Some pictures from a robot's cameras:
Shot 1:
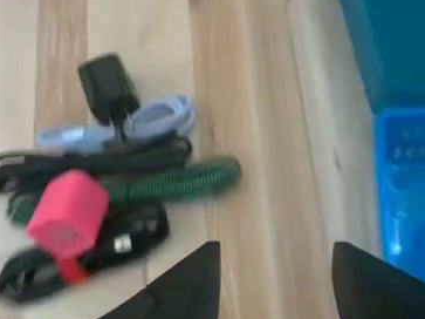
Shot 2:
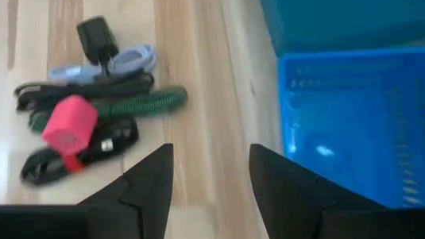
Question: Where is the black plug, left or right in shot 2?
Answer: Left

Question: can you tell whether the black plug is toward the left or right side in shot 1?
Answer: Left

